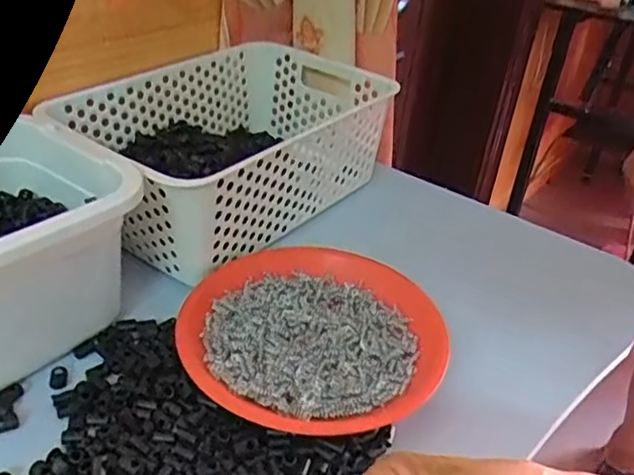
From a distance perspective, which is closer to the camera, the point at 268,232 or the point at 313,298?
the point at 313,298

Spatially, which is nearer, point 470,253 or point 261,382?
point 261,382

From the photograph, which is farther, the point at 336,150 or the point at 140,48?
the point at 140,48

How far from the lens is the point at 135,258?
1.750ft

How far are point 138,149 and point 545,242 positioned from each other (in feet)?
1.346

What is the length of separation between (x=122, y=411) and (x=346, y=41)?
1.504 feet

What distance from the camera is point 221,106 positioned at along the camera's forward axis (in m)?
0.699

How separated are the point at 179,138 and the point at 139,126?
0.140ft

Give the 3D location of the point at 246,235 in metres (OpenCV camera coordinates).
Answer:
(-0.061, -0.002, 0.528)

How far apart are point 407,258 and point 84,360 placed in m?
0.379

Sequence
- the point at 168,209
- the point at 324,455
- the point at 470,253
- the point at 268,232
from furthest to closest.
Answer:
the point at 470,253, the point at 268,232, the point at 168,209, the point at 324,455

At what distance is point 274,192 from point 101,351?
0.633 ft

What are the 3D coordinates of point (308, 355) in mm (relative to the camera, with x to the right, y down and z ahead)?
(-6, 87, 450)

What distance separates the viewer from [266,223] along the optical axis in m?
0.547

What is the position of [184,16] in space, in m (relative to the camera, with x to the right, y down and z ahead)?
(-0.140, -0.234, 0.650)

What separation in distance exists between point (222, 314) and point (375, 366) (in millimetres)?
121

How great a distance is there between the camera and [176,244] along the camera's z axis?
49.5 cm

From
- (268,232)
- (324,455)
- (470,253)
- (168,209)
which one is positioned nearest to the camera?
(324,455)

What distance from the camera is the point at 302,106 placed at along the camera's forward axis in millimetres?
711

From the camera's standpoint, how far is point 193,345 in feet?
1.417

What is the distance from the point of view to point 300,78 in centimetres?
69.9

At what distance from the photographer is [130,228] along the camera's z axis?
1.669 feet

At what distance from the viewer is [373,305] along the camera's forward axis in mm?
496
